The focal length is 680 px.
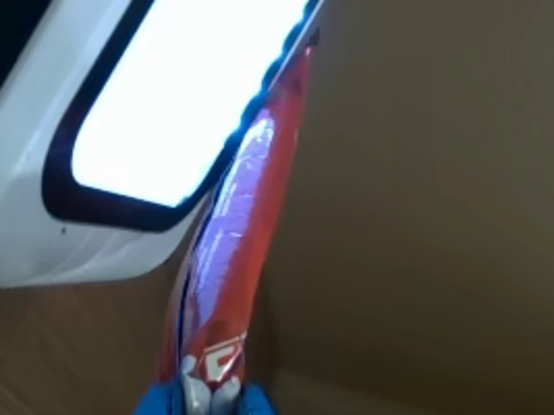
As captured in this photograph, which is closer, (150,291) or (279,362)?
(150,291)

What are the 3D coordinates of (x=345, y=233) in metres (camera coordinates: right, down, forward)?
(0.049, 0.019, 0.511)

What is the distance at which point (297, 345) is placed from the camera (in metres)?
0.732

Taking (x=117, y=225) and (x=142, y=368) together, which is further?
(x=142, y=368)

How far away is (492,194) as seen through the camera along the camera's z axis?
0.422 metres

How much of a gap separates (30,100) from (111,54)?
1.4 centimetres

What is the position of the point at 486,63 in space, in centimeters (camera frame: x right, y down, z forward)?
(10.1, -7.1, 33.5)

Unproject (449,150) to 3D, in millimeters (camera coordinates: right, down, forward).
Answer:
(98, -34, 398)

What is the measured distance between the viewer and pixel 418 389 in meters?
0.734

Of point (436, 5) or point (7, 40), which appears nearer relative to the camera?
point (7, 40)

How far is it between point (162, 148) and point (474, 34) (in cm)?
24.2

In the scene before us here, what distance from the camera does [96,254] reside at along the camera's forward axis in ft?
0.388

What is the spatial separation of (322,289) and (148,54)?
518mm

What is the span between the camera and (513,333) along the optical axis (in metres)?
0.565

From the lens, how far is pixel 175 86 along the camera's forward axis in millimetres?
109

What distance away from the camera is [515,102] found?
35.2 cm

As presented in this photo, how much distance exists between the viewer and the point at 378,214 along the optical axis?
47.6 centimetres

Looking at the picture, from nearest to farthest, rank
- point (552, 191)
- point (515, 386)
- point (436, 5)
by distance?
1. point (436, 5)
2. point (552, 191)
3. point (515, 386)

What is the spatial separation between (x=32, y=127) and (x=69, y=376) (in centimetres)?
20.6

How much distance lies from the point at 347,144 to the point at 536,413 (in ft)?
1.355

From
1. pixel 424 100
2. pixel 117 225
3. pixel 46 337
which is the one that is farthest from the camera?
pixel 424 100

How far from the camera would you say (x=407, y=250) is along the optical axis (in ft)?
1.653

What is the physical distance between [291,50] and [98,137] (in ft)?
0.235
